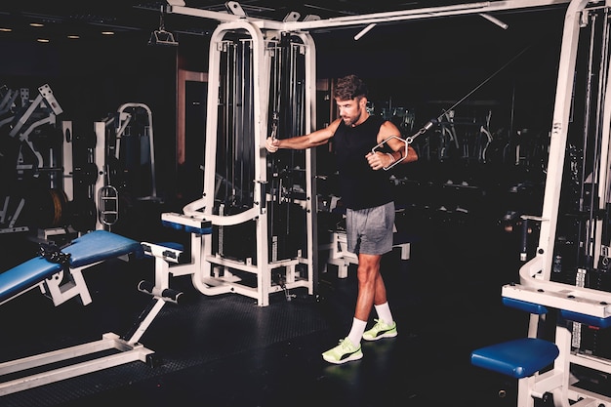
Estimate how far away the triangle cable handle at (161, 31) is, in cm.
375.4
